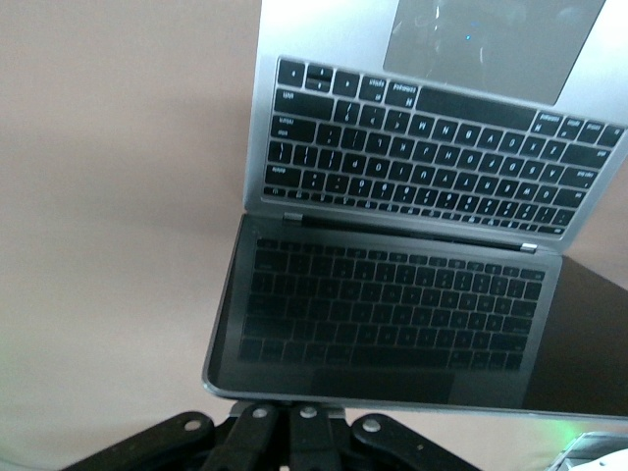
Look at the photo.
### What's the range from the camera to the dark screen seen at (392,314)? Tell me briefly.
Somewhere near 20.9 cm.

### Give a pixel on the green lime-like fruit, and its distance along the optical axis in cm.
I can't tell, because I don't see any green lime-like fruit.

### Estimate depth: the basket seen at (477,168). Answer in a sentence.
I don't see the basket anywhere in the frame.

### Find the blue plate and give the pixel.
I can't answer that: there isn't a blue plate in the photo.

